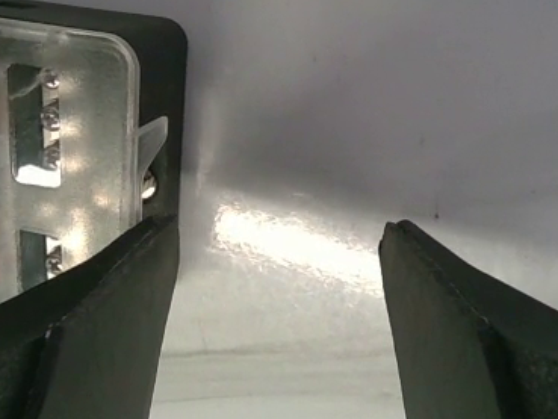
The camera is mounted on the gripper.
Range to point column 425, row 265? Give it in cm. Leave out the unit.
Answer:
11.0
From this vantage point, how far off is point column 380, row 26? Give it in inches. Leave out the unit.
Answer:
6.0
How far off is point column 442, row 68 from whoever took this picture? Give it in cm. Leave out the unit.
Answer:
15.3
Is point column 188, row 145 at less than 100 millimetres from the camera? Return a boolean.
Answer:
false
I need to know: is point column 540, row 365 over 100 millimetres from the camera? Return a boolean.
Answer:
false
